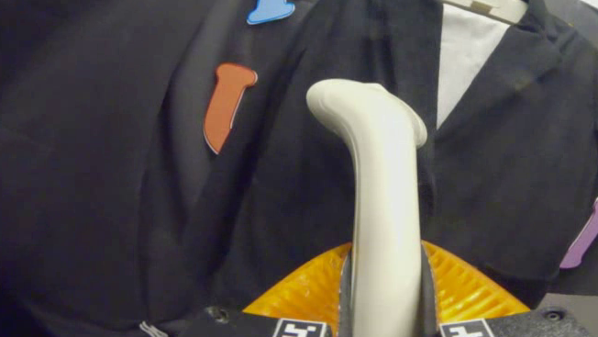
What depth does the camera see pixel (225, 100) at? The camera is 0.853 m from pixel (225, 100).
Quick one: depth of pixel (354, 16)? I'd estimate 0.288 m.
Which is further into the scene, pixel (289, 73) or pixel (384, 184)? Pixel (289, 73) is deeper.
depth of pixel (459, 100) Pixel (459, 100) sits about 0.244 m away.
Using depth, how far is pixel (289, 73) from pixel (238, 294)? Somewhere around 0.274 m.
